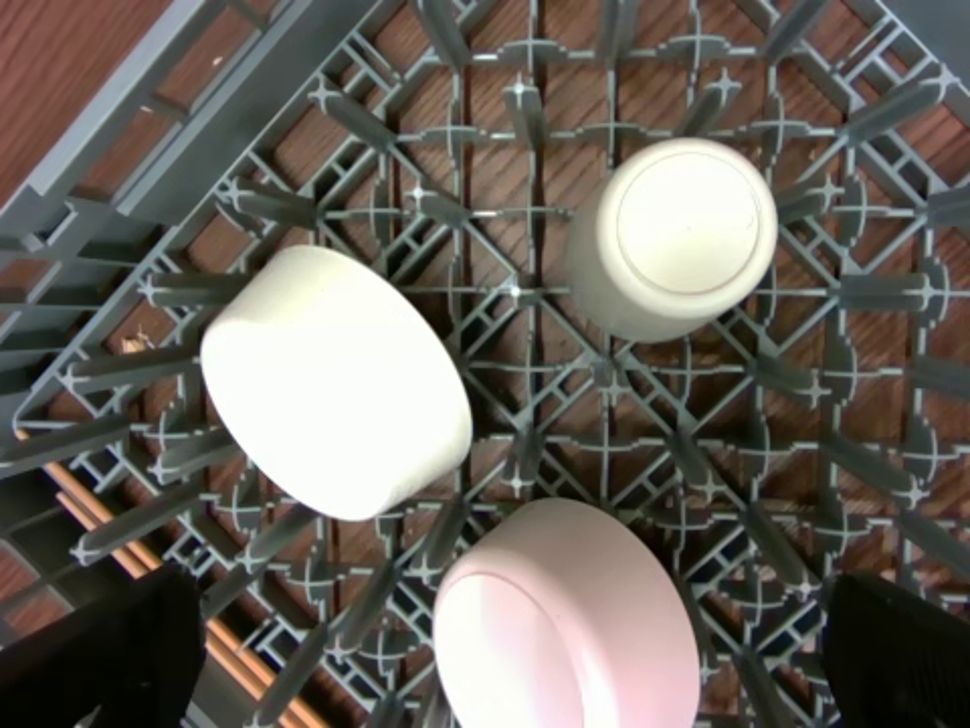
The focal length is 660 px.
### Treating the picture as a map oriented with north at the top, which is further south: the wooden stick seen at (79, 502) or the white cup seen at (336, 387)?
(1) the wooden stick
(2) the white cup
1

### Is the wooden stick seen at (79, 502)'s pixel column index in the image higher than the white cup seen at (336, 387)'s?
(1) no
(2) yes
1

### To spot the white cup seen at (336, 387) near the beginning of an edge-to-edge sweep of the photo, should the sweep begin at the left or right edge?
(1) left
(2) right
1

### With x increasing rightward, is the step dx from the image centre to the grey dish rack seen at (641, 431) positive?
(1) yes
(2) no
1

### Would it be wrong to say the gripper is to the right of the wooden stick seen at (79, 502) in the wrist camera image?
(1) no
(2) yes
1

### Turn the image a quarter turn counterclockwise. Which of the wooden stick seen at (79, 502) or the white cup seen at (336, 387) would then be further right?
(1) the white cup
(2) the wooden stick
2

